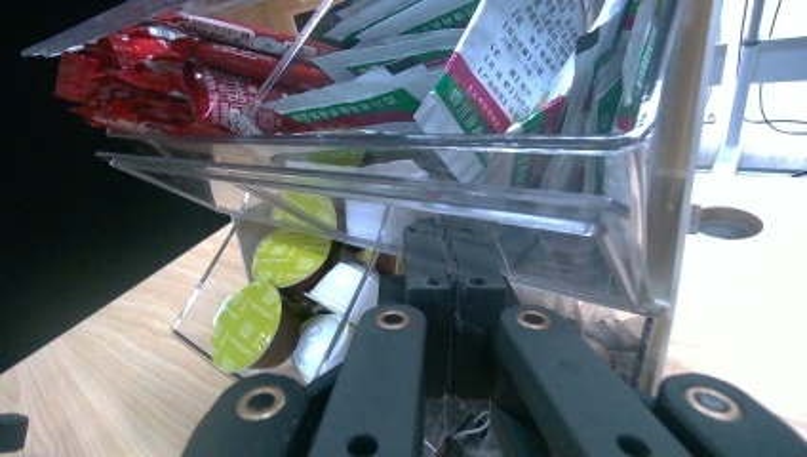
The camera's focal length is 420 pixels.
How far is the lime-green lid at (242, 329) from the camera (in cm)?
22.5
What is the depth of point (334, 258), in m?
0.254
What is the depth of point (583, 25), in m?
0.133
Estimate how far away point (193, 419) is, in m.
0.303
